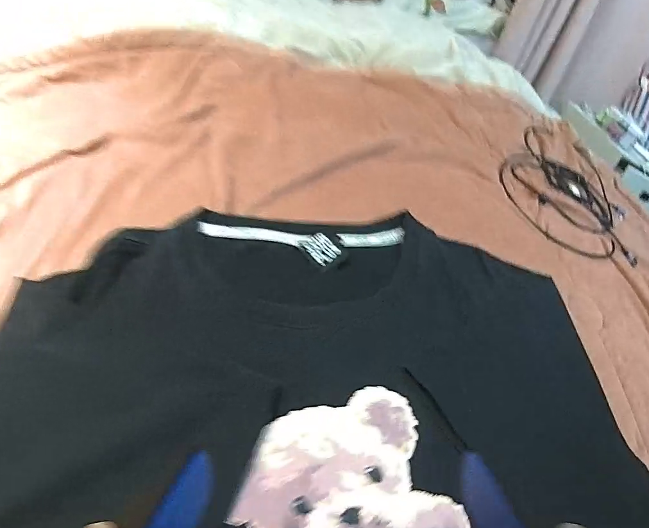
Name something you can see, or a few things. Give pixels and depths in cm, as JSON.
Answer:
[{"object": "black T-shirt", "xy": [124, 386], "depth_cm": 20.5}]

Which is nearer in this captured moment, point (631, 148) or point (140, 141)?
point (140, 141)

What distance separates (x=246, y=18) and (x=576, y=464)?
73.6 centimetres

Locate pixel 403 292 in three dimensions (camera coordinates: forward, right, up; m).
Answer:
(0.303, 0.061, -0.022)

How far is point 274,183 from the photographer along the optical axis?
0.37 m

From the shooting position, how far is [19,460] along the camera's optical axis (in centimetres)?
15.4

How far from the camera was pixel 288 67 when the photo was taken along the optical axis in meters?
0.54

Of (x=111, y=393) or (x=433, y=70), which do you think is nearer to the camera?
(x=111, y=393)

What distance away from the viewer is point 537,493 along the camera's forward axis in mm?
203

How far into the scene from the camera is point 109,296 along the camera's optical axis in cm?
24.7

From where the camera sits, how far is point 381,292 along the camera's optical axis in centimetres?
29.9

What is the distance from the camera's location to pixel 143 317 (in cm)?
24.2

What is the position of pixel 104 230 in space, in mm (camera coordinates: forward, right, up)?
(296, -183, 36)

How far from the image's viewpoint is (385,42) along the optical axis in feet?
2.14

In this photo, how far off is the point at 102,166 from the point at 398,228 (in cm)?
30.0

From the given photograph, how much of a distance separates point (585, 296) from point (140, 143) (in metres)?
0.51

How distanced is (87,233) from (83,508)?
221mm

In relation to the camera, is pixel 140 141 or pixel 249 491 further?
pixel 140 141
